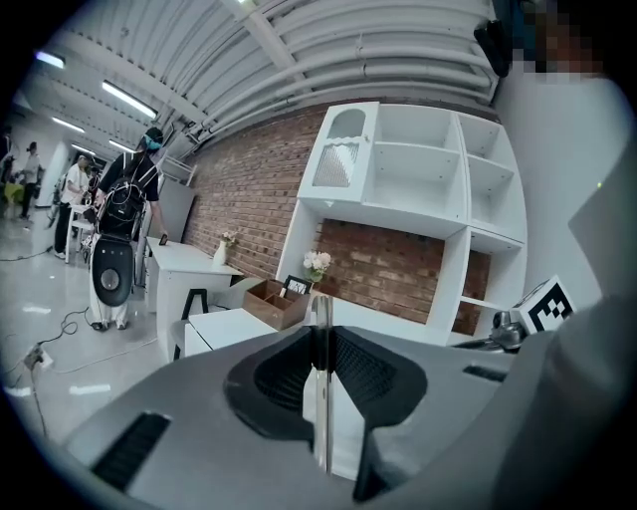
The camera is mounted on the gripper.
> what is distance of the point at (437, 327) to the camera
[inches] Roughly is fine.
19
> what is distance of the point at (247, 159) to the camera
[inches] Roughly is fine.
57
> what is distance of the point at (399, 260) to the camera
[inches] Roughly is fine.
30
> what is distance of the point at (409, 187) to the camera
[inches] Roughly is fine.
28
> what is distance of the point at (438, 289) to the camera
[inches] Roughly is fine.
23
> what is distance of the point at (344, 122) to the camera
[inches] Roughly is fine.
25
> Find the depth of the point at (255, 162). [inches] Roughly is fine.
54
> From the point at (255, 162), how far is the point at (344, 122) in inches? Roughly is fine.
44
